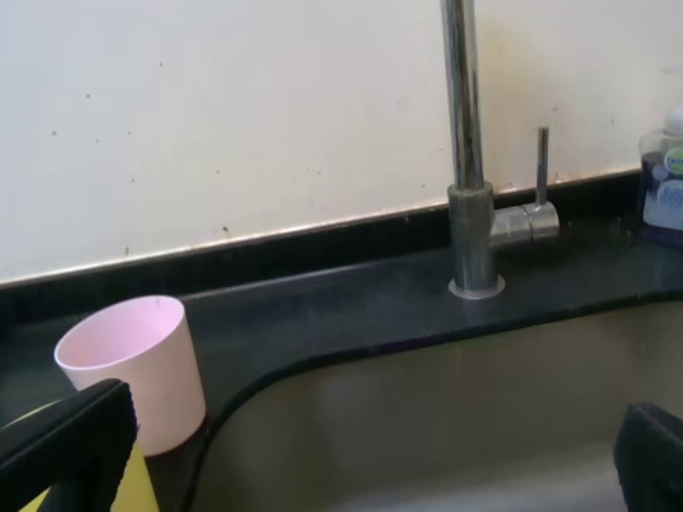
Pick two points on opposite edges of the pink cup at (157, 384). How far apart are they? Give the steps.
Real size ≈ 10.2 cm
Edges: (102, 311), (192, 431)
Apparent size = √((192 − 102)² + (431 − 311)²) = 150 px
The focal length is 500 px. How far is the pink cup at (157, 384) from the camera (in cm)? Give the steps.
Depth = focal length × real size / apparent size = 500 × 10.2 / 150 = 34.0 cm
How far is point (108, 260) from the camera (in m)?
0.521
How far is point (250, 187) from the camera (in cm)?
50.5
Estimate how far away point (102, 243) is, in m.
0.514
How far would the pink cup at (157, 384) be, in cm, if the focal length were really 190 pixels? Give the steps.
Depth = focal length × real size / apparent size = 190 × 10.2 / 150 = 12.9 cm
